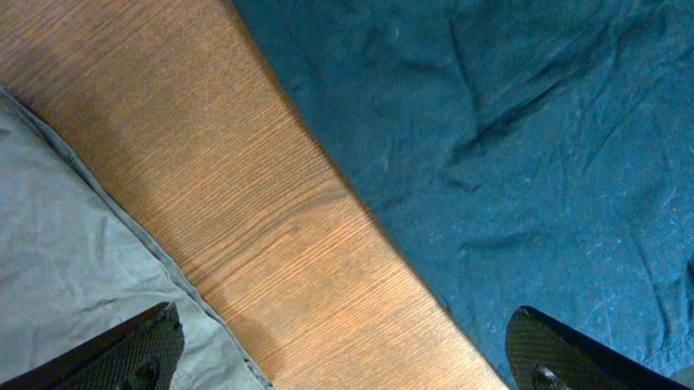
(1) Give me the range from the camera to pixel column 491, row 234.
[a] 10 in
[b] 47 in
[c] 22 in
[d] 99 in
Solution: a
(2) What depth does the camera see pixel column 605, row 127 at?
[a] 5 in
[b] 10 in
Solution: b
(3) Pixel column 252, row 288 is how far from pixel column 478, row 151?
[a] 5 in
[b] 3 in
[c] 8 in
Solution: c
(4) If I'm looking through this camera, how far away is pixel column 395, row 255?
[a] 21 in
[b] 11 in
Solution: b
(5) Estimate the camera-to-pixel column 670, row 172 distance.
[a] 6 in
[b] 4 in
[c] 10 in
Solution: c
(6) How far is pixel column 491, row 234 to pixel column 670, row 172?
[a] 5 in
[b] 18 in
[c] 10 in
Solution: a
